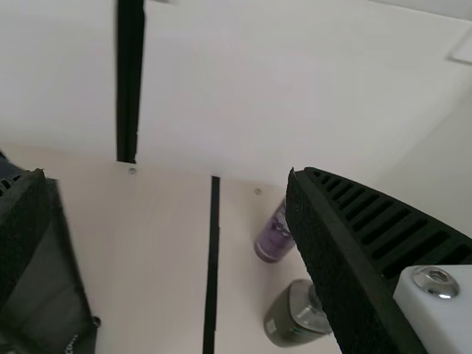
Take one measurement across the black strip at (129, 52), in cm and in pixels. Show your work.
Physical span ≈ 3.7 cm
Endpoints: (116, 52), (142, 52)
Apparent span = 142 - 116 = 26 px
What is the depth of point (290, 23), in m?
0.454
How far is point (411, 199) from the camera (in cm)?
59.7
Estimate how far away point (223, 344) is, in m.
0.528
